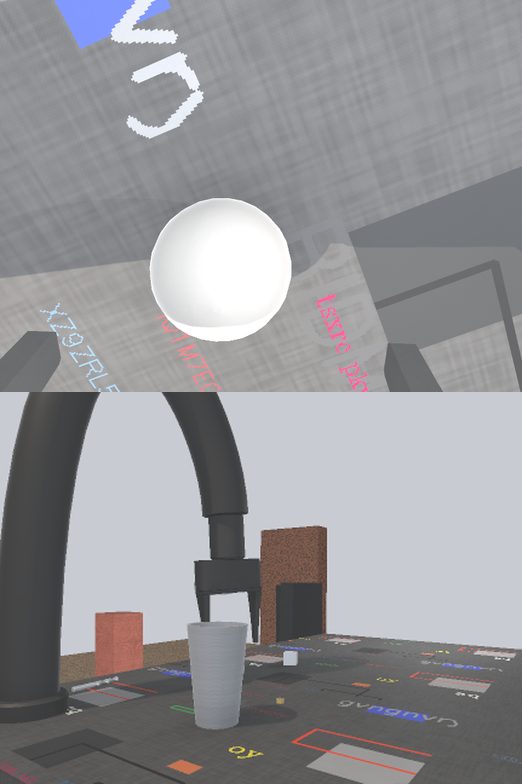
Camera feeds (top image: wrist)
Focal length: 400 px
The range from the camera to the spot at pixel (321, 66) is 5.0in.
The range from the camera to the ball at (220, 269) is 4.1in.
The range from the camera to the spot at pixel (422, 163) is 5.4in.
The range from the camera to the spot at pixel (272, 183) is 5.5in.
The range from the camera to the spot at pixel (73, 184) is 5.3in.
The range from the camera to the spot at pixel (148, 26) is 4.8in.
